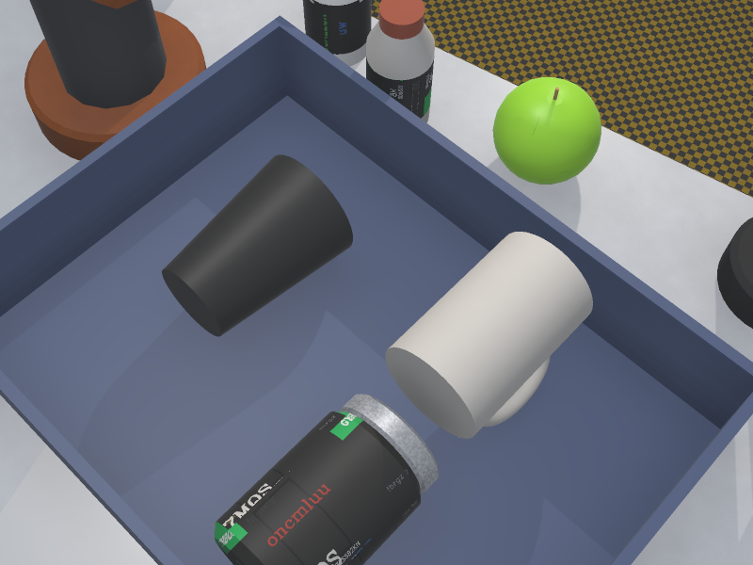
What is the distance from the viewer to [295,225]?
0.592 metres

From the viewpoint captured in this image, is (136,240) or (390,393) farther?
(136,240)

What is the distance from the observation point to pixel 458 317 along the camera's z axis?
52.8 cm

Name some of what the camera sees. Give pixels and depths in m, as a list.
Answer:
- cup (259, 246): 0.584 m
- mug (491, 335): 0.522 m

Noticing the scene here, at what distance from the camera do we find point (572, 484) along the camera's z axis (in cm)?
58.1

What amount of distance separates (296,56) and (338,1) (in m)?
0.052

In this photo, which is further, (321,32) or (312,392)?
(321,32)

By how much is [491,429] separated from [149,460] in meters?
0.210

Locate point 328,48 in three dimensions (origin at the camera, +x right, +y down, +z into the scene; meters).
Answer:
(-0.037, -0.176, 0.731)

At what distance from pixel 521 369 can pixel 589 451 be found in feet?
0.312

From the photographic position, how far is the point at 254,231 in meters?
0.586

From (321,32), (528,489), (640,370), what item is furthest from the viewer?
(321,32)

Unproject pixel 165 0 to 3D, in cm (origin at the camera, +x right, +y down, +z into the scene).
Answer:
(-17.1, -22.8, 78.3)

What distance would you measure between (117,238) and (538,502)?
330 millimetres

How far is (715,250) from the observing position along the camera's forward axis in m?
0.668

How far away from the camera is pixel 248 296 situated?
587mm

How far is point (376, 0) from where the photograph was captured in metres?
1.688

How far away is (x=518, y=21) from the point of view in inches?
65.58
